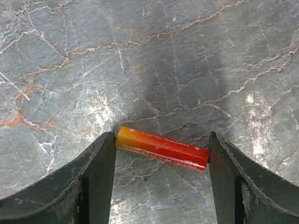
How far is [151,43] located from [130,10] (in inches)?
0.70

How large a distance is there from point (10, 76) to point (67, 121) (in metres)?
0.035

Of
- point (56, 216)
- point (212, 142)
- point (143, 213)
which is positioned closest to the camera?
point (56, 216)

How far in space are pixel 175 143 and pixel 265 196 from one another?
0.074 meters

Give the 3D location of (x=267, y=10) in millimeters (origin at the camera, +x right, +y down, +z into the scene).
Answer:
(53, -45, 141)

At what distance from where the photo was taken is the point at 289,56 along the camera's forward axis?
14.2 centimetres

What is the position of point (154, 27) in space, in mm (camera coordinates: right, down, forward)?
(2, -39, 147)

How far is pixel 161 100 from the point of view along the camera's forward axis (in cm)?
15.2

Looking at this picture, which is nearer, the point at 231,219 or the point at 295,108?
the point at 231,219

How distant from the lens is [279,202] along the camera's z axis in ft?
0.242

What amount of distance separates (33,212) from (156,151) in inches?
3.41

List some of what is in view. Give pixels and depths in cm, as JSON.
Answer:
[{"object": "red-orange battery", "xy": [162, 147], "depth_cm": 14.9}]

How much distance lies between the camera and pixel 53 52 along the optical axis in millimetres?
154

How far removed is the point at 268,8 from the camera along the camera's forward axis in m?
0.140

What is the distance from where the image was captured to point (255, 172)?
0.097 meters

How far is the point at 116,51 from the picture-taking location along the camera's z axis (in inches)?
5.95

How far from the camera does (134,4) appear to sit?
147 millimetres
